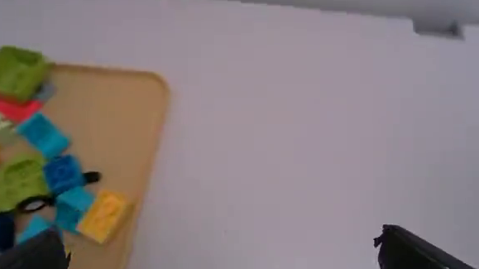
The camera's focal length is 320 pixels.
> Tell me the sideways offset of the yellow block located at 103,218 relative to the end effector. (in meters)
0.117 meters left.
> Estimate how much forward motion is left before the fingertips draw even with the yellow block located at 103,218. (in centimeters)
~17.6 centimeters.
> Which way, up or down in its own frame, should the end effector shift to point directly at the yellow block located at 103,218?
Down.
